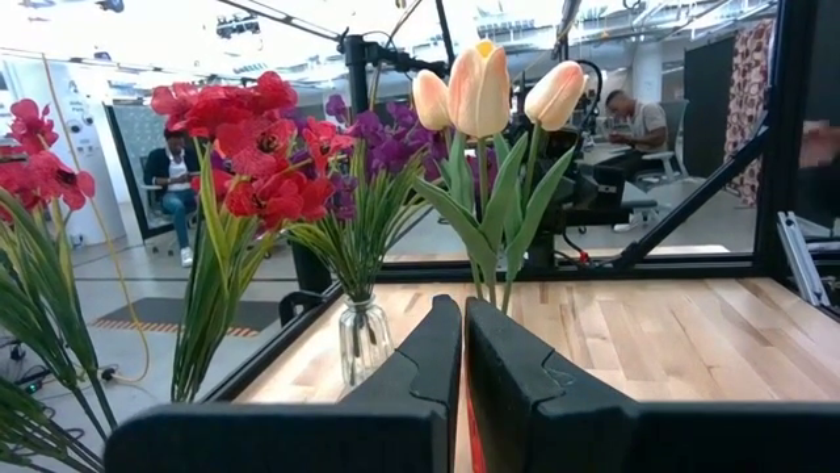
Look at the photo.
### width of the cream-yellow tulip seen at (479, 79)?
3.1 cm.

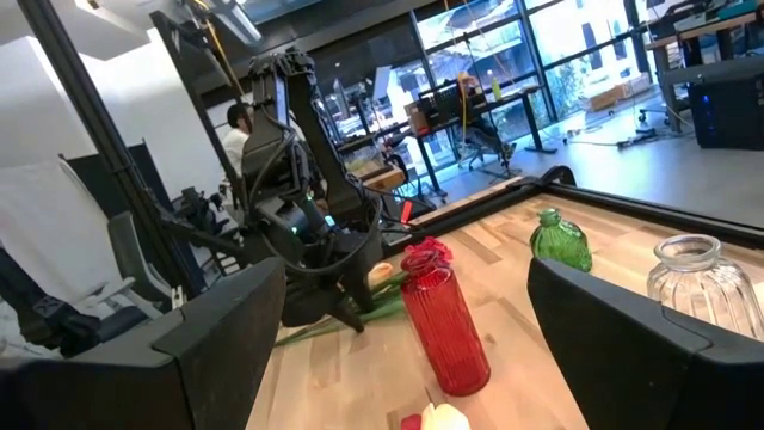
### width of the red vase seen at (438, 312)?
5.0 cm.

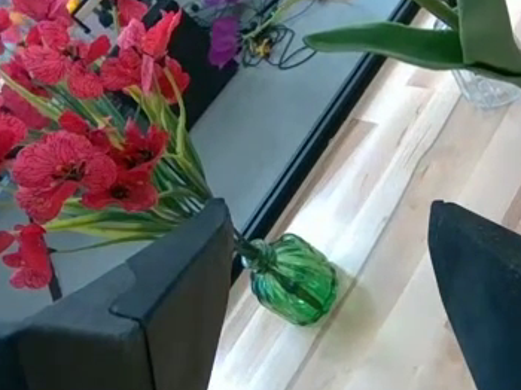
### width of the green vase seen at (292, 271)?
7.4 cm.

